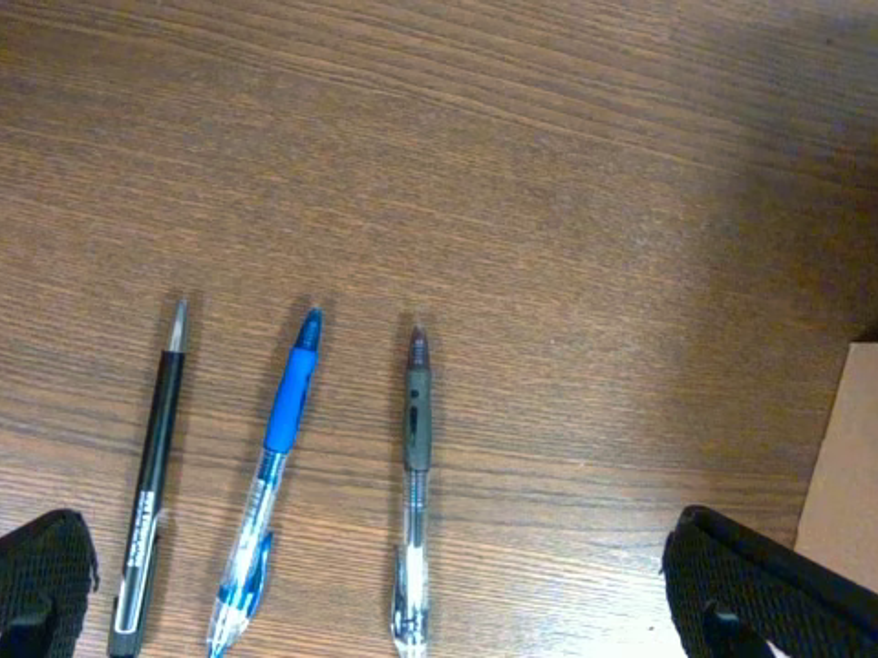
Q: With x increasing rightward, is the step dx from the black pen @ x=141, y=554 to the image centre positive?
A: yes
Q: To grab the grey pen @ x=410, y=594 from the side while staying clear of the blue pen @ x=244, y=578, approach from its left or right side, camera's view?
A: right
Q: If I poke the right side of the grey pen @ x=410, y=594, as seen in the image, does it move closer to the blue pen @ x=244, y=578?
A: yes
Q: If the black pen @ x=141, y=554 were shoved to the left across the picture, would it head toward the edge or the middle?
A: the edge
